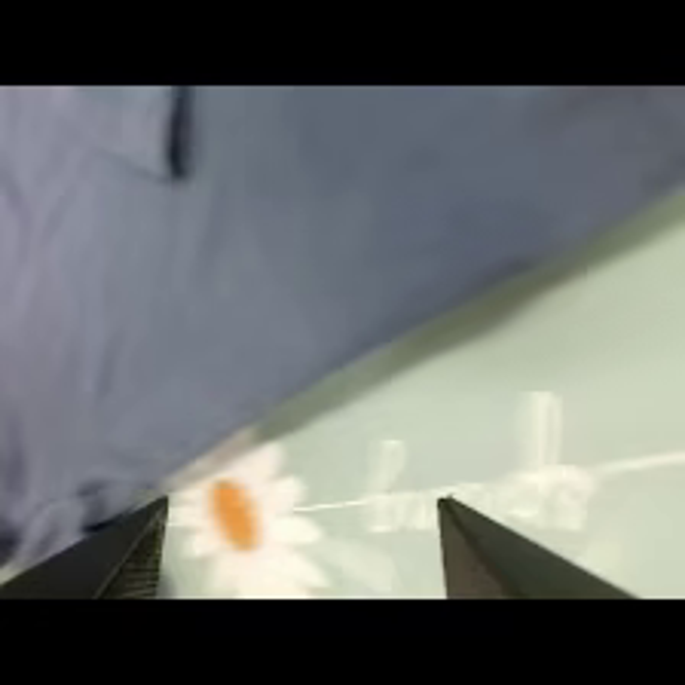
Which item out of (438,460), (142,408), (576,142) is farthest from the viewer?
(142,408)

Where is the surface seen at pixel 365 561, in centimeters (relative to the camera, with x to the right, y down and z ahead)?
(2.9, 7.6, 29.6)

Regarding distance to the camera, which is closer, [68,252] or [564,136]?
[564,136]

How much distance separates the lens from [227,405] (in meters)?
0.330

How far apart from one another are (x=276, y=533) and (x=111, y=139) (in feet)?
0.662

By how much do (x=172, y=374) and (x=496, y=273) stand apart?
189mm

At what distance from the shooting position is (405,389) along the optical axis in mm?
253

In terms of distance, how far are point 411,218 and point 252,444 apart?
0.141 metres

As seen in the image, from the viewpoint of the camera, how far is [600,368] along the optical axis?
200mm

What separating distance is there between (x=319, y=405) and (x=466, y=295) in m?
0.086

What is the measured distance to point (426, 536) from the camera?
0.267 m

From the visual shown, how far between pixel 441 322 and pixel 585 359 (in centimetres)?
4.8

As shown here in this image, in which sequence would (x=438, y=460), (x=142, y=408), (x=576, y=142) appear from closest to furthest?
(x=576, y=142)
(x=438, y=460)
(x=142, y=408)

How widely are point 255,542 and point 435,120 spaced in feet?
0.722

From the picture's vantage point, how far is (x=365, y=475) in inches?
11.05

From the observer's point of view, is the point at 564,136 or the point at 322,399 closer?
the point at 564,136

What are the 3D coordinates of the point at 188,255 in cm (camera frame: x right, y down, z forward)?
(-4.9, -5.7, 31.6)

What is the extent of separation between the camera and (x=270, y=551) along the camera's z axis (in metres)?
0.343

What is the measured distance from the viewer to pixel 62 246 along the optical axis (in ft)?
1.279

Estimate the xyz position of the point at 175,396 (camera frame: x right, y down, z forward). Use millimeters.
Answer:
(-62, 8, 357)

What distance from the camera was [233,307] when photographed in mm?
305

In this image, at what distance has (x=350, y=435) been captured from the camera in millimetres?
280

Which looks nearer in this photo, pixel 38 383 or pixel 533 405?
pixel 533 405
